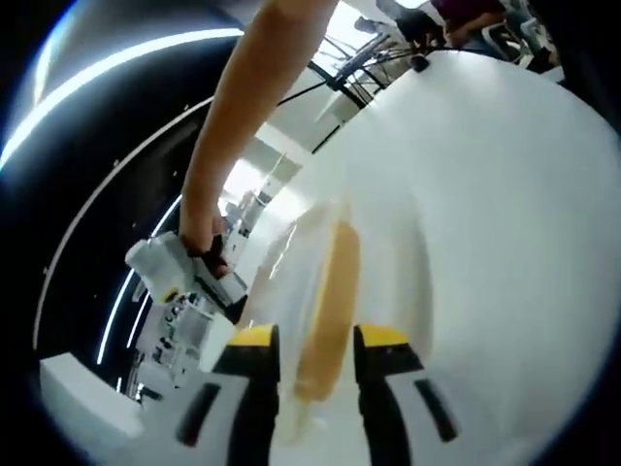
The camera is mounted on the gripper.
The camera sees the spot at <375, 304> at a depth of 0.17 m.
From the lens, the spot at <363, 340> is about 0.09 m away.
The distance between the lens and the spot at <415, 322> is 0.13 m.
